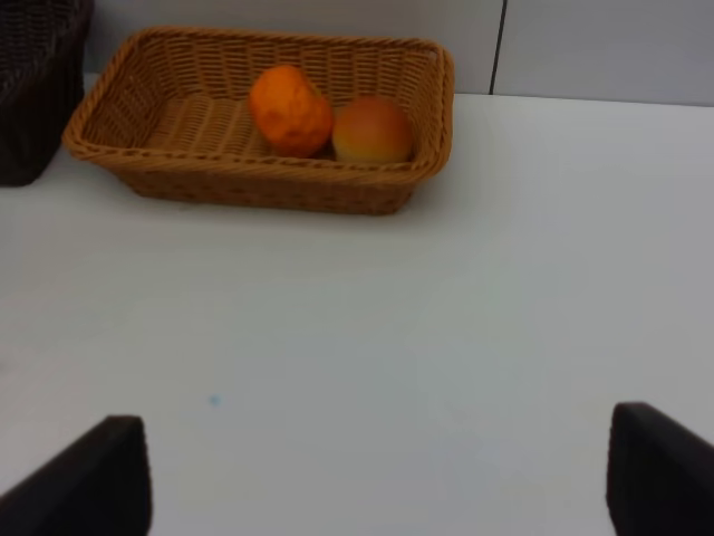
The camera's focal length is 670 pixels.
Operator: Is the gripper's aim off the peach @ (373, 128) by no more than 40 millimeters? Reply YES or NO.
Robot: YES.
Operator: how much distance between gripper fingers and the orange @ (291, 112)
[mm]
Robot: About 412 millimeters.
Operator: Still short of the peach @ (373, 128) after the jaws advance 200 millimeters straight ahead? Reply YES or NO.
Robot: YES.
